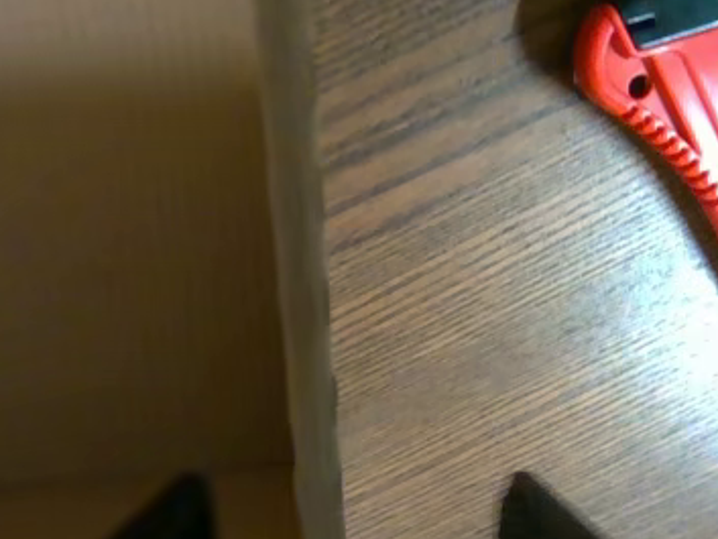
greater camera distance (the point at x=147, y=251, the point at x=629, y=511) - the point at x=629, y=511
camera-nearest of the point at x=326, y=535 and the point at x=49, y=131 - the point at x=49, y=131
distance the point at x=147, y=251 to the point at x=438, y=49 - 84 mm
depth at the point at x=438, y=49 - 153 mm
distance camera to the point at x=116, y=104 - 150 mm
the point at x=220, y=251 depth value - 163 mm
